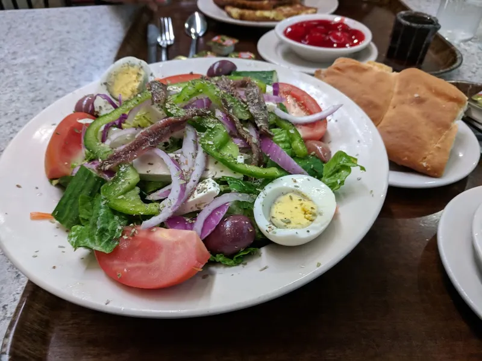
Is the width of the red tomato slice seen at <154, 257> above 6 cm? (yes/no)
No

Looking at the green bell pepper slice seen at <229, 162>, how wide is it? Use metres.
0.022 m

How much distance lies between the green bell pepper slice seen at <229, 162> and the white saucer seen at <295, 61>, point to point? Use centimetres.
29.1 cm

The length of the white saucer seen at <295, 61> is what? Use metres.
0.151 m

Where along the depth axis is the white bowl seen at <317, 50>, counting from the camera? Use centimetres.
59.9 cm

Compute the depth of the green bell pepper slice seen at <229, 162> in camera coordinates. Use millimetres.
389 mm

